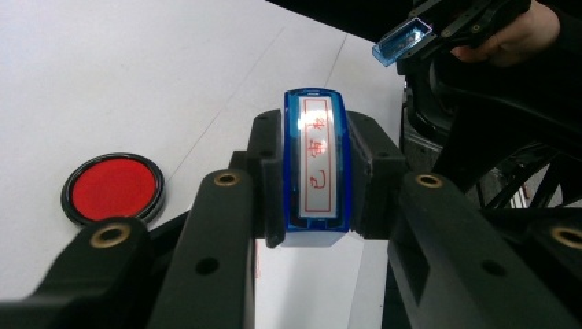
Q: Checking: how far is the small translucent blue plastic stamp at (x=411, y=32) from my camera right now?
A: 27.2 cm
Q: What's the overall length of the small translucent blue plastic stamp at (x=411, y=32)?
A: 5.2 cm
